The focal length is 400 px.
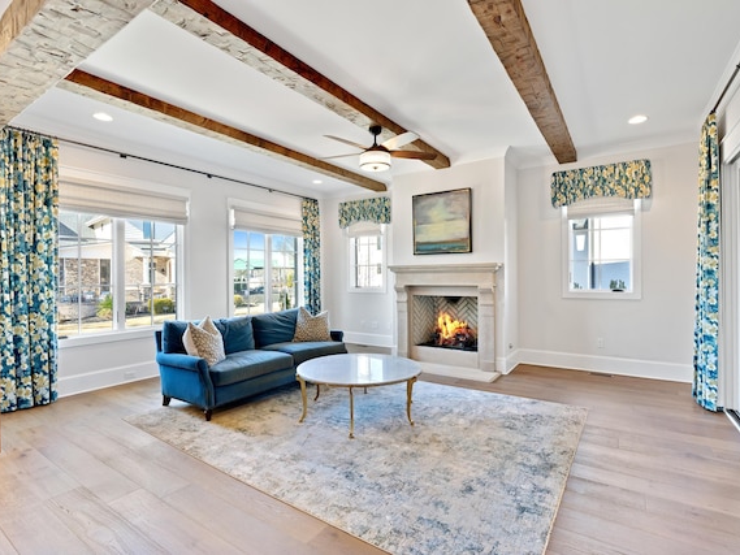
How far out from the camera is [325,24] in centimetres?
245

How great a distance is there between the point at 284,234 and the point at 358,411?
12.7ft

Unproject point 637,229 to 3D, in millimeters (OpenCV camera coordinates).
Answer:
(3238, -579, 4693)

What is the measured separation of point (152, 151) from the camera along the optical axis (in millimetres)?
4854

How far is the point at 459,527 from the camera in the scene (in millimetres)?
1994

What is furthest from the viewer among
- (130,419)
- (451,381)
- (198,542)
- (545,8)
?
(451,381)

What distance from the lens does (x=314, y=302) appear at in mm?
7117

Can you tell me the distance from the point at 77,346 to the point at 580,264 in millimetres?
6049

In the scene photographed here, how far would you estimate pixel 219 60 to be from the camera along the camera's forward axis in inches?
114

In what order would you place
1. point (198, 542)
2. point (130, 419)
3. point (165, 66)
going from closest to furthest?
point (198, 542) < point (165, 66) < point (130, 419)

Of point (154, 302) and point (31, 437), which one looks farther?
point (154, 302)

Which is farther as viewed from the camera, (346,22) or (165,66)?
(165,66)

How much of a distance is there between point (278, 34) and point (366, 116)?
111 centimetres

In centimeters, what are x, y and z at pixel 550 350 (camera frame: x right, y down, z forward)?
(245, 99, 529)

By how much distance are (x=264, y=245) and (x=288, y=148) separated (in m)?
2.07

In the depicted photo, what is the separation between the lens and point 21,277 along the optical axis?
152 inches

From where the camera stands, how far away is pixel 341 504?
7.27 ft

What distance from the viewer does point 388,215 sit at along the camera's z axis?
6592 mm

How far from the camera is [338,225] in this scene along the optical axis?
7.21 m

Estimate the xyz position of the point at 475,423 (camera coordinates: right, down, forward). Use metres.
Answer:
(0.90, 1.24, 3.34)

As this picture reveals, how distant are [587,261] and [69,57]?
17.7 feet

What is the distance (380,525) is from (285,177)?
524 centimetres
